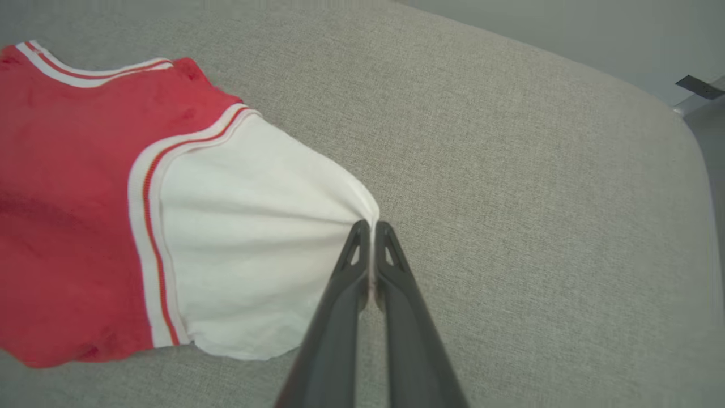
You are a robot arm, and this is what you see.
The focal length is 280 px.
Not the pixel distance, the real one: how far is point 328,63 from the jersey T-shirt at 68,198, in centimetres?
around 20.3cm
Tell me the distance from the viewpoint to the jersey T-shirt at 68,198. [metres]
around 0.162m
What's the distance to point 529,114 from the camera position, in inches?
around 9.4in
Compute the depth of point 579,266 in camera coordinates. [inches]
around 7.7in
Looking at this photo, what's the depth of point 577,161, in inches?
around 8.9in
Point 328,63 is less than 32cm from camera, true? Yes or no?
yes
